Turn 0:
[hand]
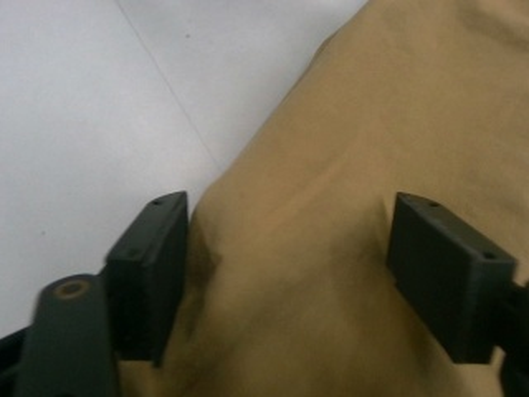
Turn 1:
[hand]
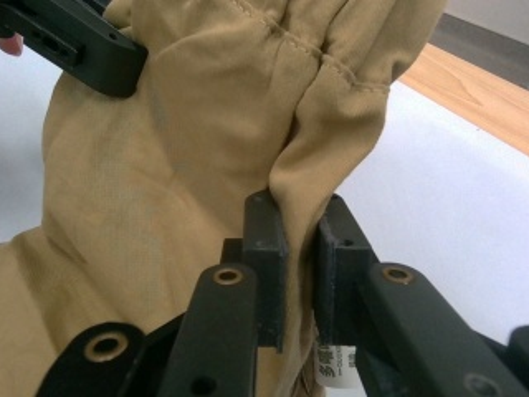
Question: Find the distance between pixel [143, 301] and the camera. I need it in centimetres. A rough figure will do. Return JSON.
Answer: {"value_cm": 13}

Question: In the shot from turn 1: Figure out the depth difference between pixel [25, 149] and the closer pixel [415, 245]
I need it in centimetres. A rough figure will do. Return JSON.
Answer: {"value_cm": 6}

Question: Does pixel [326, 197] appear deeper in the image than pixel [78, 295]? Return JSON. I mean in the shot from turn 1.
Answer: {"value": false}

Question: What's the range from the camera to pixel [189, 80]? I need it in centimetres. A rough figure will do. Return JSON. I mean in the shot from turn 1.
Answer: {"value_cm": 10}

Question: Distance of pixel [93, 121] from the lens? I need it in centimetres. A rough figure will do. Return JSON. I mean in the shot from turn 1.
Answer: {"value_cm": 13}

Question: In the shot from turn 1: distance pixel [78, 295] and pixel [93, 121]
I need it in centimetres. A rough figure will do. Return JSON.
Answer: {"value_cm": 8}

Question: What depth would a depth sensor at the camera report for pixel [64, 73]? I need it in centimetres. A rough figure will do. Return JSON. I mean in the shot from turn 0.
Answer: {"value_cm": 13}

